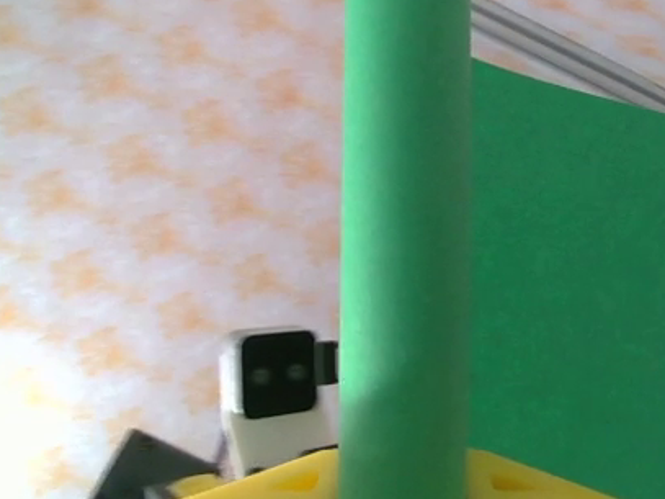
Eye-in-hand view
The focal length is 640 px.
pixel x=8, y=151 depth from viewpoint - 29.6 in
pixel x=329, y=254 depth from viewpoint - 30.6 in
pixel x=272, y=123 depth from viewpoint - 30.4 in
pixel x=85, y=175 depth from viewpoint - 29.8 in
